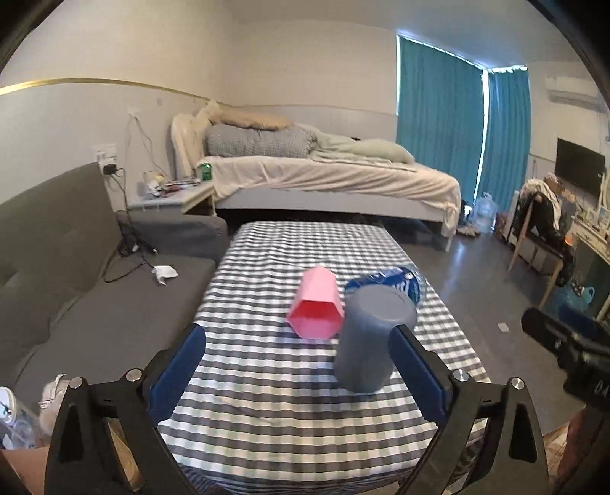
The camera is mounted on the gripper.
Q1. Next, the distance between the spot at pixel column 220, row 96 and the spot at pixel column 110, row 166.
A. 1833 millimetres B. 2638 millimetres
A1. A. 1833 millimetres

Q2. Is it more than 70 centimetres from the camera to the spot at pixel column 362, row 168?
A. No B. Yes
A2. B. Yes

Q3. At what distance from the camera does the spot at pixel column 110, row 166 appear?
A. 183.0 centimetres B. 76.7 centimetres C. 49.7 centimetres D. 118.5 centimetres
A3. B. 76.7 centimetres

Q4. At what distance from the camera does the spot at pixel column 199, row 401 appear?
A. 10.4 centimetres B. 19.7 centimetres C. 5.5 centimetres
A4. B. 19.7 centimetres

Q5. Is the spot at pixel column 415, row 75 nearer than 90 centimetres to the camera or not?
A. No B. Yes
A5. A. No

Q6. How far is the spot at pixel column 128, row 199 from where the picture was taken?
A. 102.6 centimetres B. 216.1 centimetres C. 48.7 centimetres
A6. A. 102.6 centimetres

